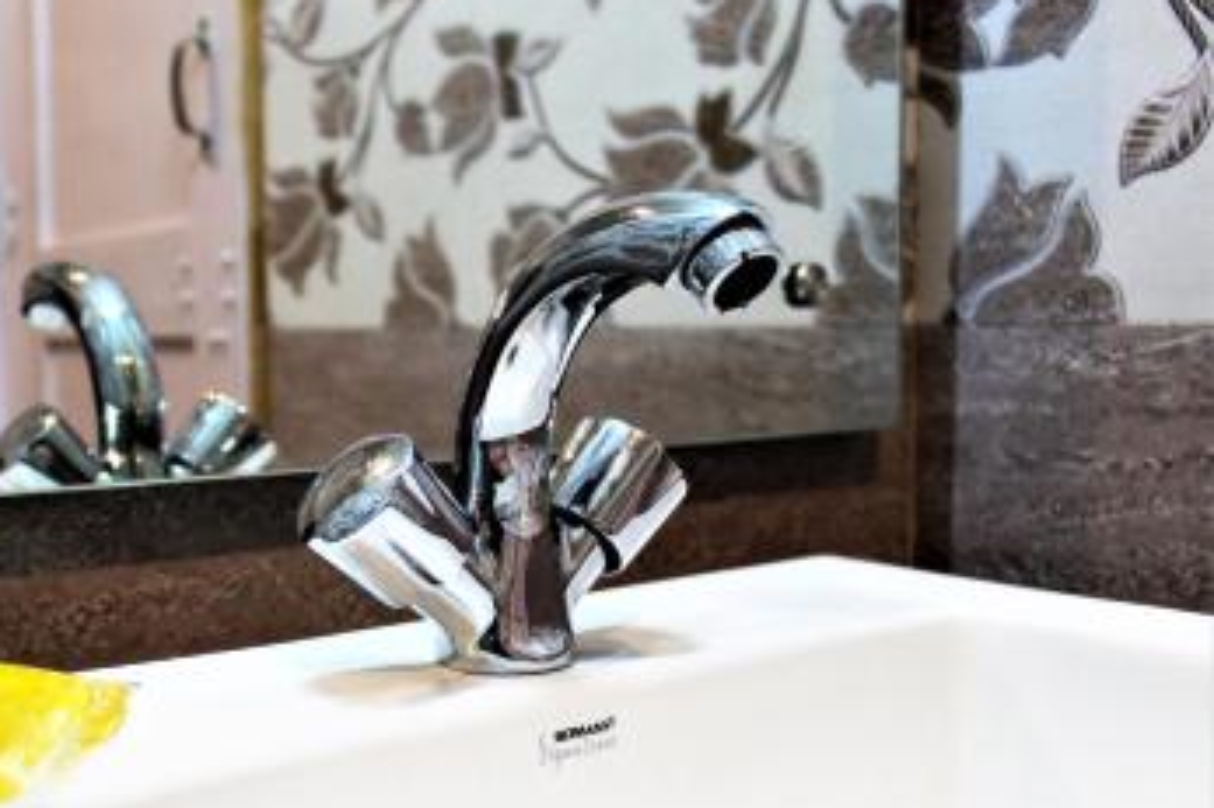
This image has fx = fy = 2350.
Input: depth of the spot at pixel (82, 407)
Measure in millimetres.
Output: Roughly 950 mm
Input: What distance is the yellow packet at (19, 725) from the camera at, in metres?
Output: Roughly 0.745 m
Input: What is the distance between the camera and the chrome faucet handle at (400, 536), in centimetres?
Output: Roughly 84.2 cm
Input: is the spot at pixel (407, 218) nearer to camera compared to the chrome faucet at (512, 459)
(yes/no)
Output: No
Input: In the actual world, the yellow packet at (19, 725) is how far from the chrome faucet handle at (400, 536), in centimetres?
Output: Roughly 16.8 cm
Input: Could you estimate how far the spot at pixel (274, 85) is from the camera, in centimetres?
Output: Roughly 108.9 cm
